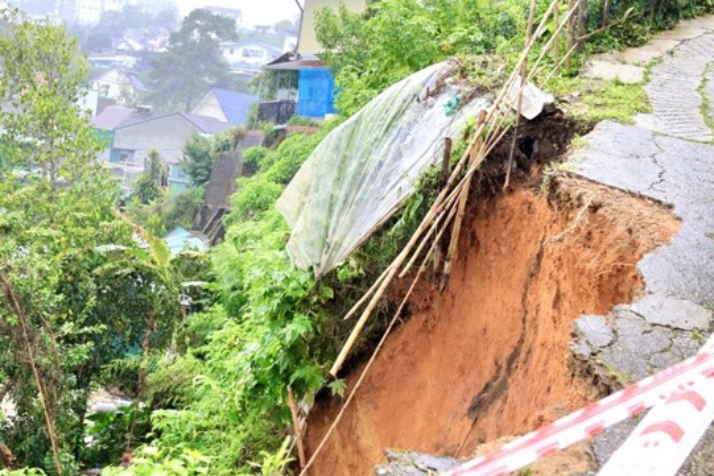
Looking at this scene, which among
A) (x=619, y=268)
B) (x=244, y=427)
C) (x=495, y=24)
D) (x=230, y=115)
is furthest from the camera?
(x=230, y=115)

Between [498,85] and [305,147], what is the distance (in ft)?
44.0

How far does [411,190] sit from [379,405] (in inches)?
68.1

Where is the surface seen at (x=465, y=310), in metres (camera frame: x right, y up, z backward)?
(0.83, -0.56, -6.13)

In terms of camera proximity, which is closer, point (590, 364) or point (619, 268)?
point (590, 364)

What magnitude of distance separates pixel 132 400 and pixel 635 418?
1271 centimetres

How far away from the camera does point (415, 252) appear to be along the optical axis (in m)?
5.72

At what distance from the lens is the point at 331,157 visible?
6.37 meters

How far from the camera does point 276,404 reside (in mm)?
6077

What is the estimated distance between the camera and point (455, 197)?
5651mm

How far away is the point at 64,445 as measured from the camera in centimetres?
1168

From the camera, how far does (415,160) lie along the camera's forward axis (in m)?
5.92

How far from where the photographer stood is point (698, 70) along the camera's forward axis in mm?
8985

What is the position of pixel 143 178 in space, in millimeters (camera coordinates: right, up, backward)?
(-9479, 2599, -36300)

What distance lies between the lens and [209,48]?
69825 millimetres

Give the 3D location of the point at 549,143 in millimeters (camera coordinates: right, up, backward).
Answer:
(1543, 755, -6454)

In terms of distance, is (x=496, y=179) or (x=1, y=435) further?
(x=1, y=435)

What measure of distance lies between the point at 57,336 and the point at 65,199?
5.97 m

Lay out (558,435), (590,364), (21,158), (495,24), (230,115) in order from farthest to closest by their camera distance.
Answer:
1. (230,115)
2. (21,158)
3. (495,24)
4. (590,364)
5. (558,435)

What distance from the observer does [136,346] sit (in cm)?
1535

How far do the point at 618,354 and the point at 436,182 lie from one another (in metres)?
2.40

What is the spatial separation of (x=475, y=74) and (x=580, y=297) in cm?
278

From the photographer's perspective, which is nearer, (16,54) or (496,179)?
(496,179)
